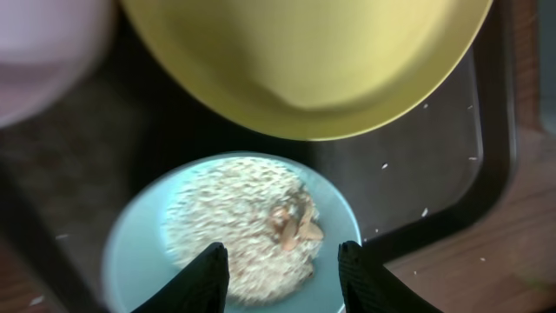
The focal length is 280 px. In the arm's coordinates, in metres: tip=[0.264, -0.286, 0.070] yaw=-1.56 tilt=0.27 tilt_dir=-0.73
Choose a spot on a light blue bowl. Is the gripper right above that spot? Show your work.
Light blue bowl: at (140, 269)
Spot straight below the gripper: (258, 192)
Error right in the image ≈ -0.059 m
Error up in the image ≈ -0.029 m
Image right, in the arm's axes = (cos(yaw), sin(yaw)) = (cos(-1.56), sin(-1.56)) = (0.011, -1.000)
Image up, in the arm's axes = (-sin(yaw), cos(yaw)) = (1.000, 0.011)
Move = error right × image right + error up × image up = -0.059 × (0.011, -1.000) + (-0.029) × (1.000, 0.011) = (-0.030, 0.059) m
New position = tip + move = (0.264, -0.286) + (-0.030, 0.059) = (0.234, -0.227) m
Distance to move = √((-0.030)² + 0.059²) = 0.066 m
Lined up (within 0.02 m)? 0.066 ≥ 0.02, so no
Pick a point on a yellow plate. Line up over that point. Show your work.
Yellow plate: at (309, 69)
Spot straight below the gripper: (258, 192)
Error right in the image ≈ 0.030 m
Error up in the image ≈ 0.065 m
Image right, in the arm's axes = (cos(yaw), sin(yaw)) = (cos(-1.56), sin(-1.56)) = (0.011, -1.000)
Image up, in the arm's axes = (-sin(yaw), cos(yaw)) = (1.000, 0.011)
Move = error right × image right + error up × image up = 0.030 × (0.011, -1.000) + 0.065 × (1.000, 0.011) = (0.065, -0.029) m
New position = tip + move = (0.264, -0.286) + (0.065, -0.029) = (0.329, -0.315) m
Distance to move = √(0.065² + (-0.029)²) = 0.071 m
Lined up before moving (within 0.02 m)? 0.071 ≥ 0.02, so no
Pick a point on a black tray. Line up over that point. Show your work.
Black tray: at (431, 163)
Spot straight below the gripper: (258, 192)
Error right in the image ≈ 0.116 m
Error up in the image ≈ 0.007 m
Image right, in the arm's axes = (cos(yaw), sin(yaw)) = (cos(-1.56), sin(-1.56)) = (0.011, -1.000)
Image up, in the arm's axes = (-sin(yaw), cos(yaw)) = (1.000, 0.011)
Move = error right × image right + error up × image up = 0.116 × (0.011, -1.000) + 0.007 × (1.000, 0.011) = (0.008, -0.116) m
New position = tip + move = (0.264, -0.286) + (0.008, -0.116) = (0.272, -0.402) m
Distance to move = √(0.008² + (-0.116)²) = 0.116 m
Lined up before moving (within 0.02 m)? 0.116 ≥ 0.02, so no
